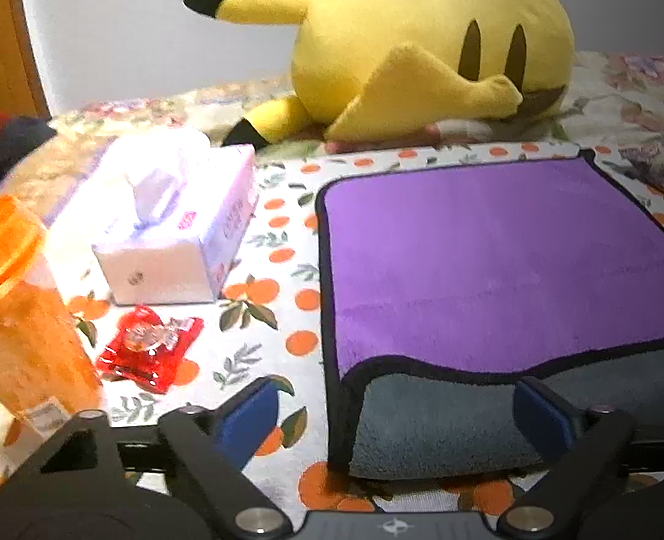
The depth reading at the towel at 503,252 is 324 millimetres.
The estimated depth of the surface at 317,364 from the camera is 266 millimetres.
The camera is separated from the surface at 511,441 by 184 millimetres.
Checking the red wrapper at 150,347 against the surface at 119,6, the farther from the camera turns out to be the surface at 119,6.
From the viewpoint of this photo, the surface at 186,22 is 1421 millimetres away.
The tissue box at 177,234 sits 295 millimetres from the camera.
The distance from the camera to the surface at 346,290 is 309 millimetres.
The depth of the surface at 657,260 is 290 millimetres.
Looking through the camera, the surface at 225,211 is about 338 millimetres away.
